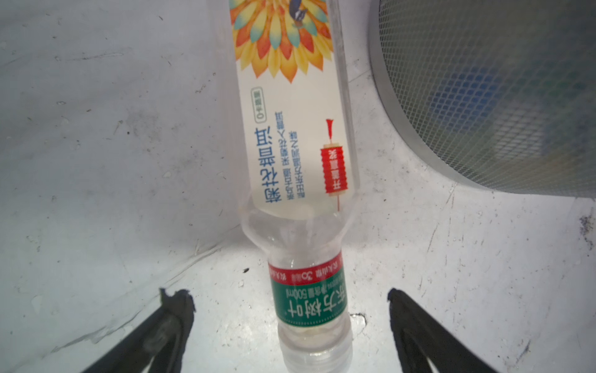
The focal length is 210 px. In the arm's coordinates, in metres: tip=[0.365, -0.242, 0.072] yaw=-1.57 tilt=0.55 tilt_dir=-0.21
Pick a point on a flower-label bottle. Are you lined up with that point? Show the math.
Flower-label bottle: at (290, 136)
Where the gripper would land: (292, 298)
Offset right in the picture ≈ -0.003 m
Offset up in the picture ≈ 0.066 m
Picture right, in the arm's axes = (cos(yaw), sin(yaw)) = (cos(-1.57), sin(-1.57)) = (0.001, -1.000)
Picture up, in the arm's axes = (-sin(yaw), cos(yaw)) = (1.000, 0.001)
Move = offset right · picture right + offset up · picture up = -0.003 · (0.001, -1.000) + 0.066 · (1.000, 0.001) = (0.066, 0.003) m
Goal = tip + move = (0.365, -0.242) + (0.066, 0.003) = (0.431, -0.239) m
Distance to move = √(0.066² + 0.003²) = 0.066 m
Lined up (within 0.02 m)? 0.066 ≥ 0.02, so no
